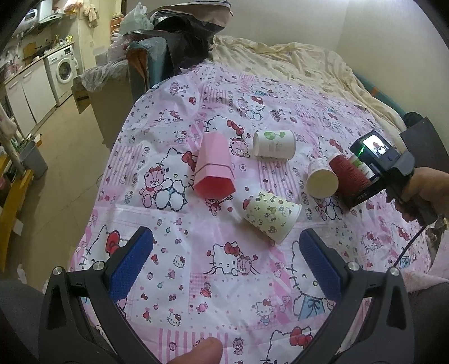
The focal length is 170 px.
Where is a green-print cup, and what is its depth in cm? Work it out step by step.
Location: (278, 143)
Edges: (274, 130), (274, 157)
Apparent size = 157 - 130 = 27 px
True size: about 5.7 cm
Distance = focal length * true size / apparent size = 170 * 5.7 / 27 = 35.9 cm
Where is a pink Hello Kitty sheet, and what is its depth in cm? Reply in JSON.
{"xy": [212, 277], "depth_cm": 20.5}
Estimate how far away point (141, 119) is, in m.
0.375
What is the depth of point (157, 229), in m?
0.232
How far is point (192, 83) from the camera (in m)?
0.465
